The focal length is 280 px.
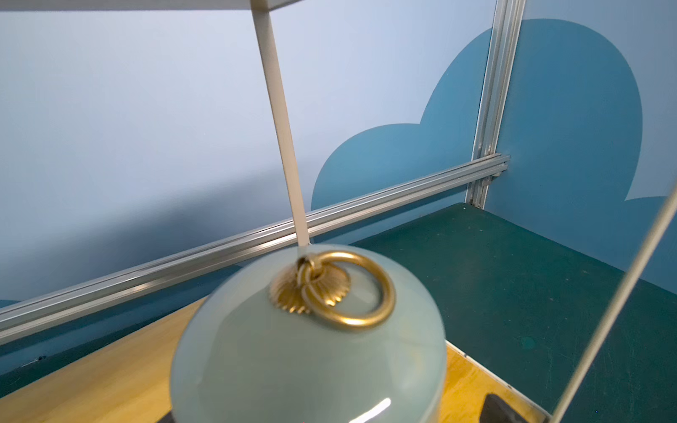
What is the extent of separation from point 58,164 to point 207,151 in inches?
6.30

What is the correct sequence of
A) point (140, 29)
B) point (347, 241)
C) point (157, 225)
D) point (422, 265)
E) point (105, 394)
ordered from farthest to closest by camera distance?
1. point (347, 241)
2. point (422, 265)
3. point (157, 225)
4. point (140, 29)
5. point (105, 394)

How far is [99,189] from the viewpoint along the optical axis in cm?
36.0

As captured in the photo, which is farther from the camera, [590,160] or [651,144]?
[590,160]

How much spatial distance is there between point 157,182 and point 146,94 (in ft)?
0.332

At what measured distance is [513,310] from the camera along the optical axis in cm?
37.0

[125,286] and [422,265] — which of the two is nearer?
[125,286]

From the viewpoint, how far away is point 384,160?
540 mm

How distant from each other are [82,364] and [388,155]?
48.6 cm

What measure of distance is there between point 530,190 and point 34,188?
785 millimetres

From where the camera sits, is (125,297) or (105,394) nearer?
(105,394)

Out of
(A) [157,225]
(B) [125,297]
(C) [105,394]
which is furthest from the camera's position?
(A) [157,225]

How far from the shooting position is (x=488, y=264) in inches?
17.87

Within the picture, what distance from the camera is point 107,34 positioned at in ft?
1.060

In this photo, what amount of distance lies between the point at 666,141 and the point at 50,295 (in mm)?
836

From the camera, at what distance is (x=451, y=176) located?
21.88 inches

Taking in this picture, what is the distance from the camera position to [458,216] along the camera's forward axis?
0.588m

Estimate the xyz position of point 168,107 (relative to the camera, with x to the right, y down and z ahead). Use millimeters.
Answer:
(-213, -120, 368)

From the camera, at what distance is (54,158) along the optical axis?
0.332 metres

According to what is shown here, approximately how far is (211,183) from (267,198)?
0.085 m

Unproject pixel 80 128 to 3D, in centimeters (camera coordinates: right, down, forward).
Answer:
(-29.5, -8.8, 33.5)

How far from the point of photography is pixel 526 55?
539 millimetres

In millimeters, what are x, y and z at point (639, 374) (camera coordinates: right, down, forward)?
(325, 163, 286)
